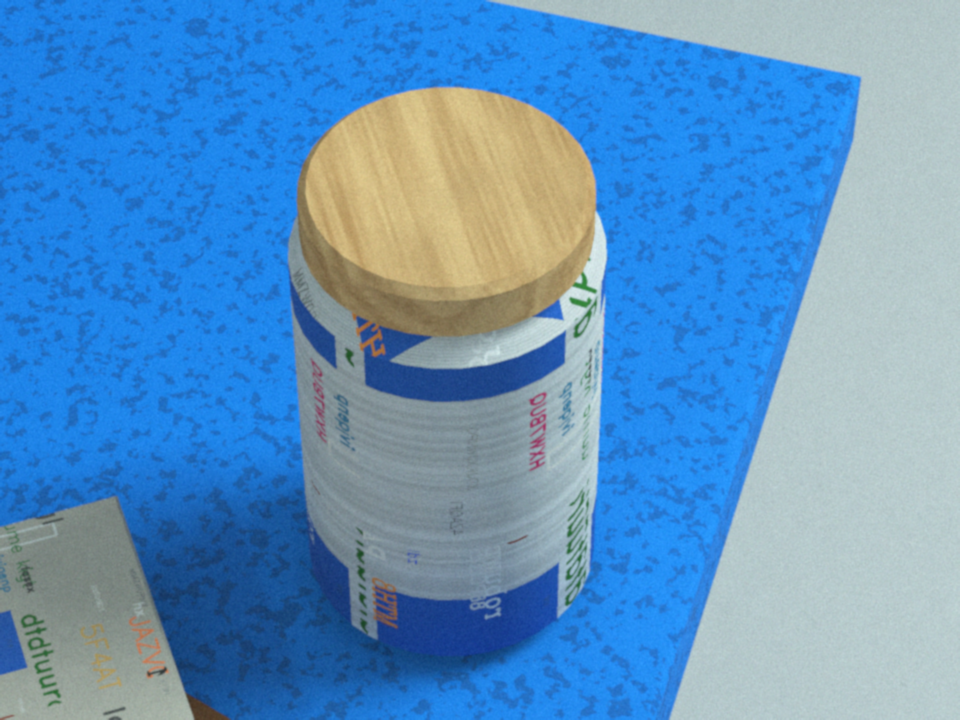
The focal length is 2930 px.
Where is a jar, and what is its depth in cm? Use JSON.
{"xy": [449, 367], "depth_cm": 61.5}
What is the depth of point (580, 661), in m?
0.699
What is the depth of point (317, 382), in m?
0.641
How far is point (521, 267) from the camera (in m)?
0.607
